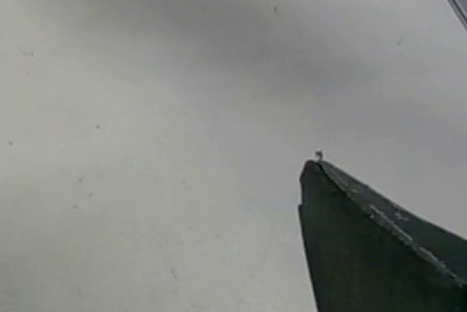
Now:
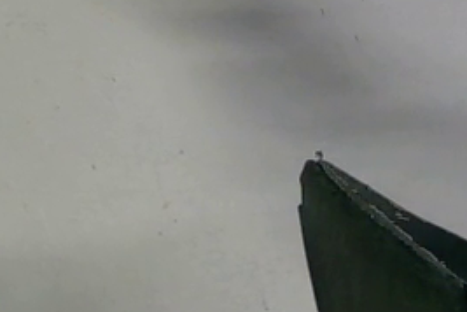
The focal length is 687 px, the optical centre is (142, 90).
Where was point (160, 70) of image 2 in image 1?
[79, 44]
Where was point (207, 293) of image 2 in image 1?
[118, 263]
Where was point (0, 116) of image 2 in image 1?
out of view
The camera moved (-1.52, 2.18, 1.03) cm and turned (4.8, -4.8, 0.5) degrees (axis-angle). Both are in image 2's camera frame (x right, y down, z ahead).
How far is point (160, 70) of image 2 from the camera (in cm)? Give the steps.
In image 1: (79, 44)
Lens distortion: small
Corrected for the turn = (79, 44) rotated by (-4.8, 4.8, -0.5) degrees = (137, 102)
Shift in y = 102 - 70 = 32 px
Pixels from centre = 102 - 90 = 12 px
Depth = (focal length * move down - pixels from centre * move ahead) / shift = (687 * 2.18 - 12 * 1.03) / 32 = (1497.66 - 12.36) / 32 = 1485.3 / 32 = 46.4 cm
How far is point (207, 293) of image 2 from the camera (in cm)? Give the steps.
In image 1: (118, 263)
Lens distortion: small
Corrected for the turn = (118, 263) rotated by (-4.8, 4.8, -0.5) degrees = (178, 326)
Shift in y = 326 - 293 = 33 px
Pixels from centre = 326 - 90 = 236 px
Depth = (focal length * move down - pixels from centre * move ahead) / shift = (687 * 2.18 - 236 * 1.03) / 33 = (1497.66 - 243.08) / 33 = 1254.58 / 33 = 38.0 cm
